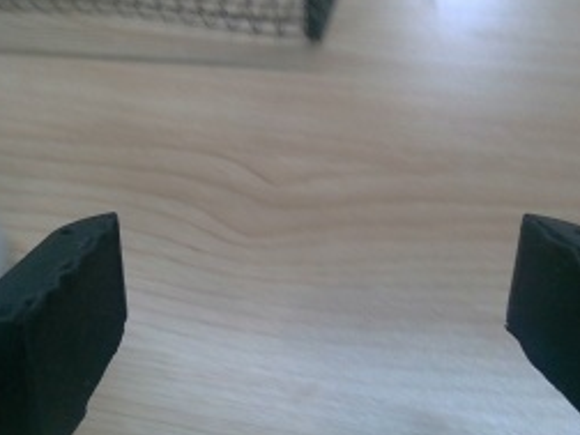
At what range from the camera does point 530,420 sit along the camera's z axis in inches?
5.58

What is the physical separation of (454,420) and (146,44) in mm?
224

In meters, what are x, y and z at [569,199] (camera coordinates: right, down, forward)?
(0.101, -0.007, 0.183)

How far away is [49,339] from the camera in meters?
0.065

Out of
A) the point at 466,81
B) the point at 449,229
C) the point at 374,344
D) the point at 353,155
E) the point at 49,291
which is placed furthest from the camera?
the point at 466,81

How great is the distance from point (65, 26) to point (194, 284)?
191 mm

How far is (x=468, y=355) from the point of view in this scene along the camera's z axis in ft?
0.505

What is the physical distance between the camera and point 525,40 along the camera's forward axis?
23.6cm

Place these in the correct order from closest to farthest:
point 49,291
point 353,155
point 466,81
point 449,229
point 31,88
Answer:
point 49,291
point 449,229
point 353,155
point 466,81
point 31,88

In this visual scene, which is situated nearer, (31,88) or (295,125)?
(295,125)

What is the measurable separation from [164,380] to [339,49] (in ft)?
0.562

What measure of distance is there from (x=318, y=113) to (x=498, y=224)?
86mm

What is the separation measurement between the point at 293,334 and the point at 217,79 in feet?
0.436

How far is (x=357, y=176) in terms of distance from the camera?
0.640 feet

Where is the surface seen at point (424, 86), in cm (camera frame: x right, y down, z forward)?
(5.9, -5.8, 22.2)

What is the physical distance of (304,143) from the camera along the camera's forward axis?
8.15 inches

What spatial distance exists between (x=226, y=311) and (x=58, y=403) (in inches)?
3.95

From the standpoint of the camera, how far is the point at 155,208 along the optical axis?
0.633 ft

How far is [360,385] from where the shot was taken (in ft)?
0.494

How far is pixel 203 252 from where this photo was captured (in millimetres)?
180

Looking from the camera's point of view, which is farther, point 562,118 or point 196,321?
point 562,118

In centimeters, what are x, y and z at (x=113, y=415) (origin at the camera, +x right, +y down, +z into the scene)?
(-5.3, 5.9, 14.9)

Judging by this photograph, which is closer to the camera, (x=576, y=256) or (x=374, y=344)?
(x=576, y=256)
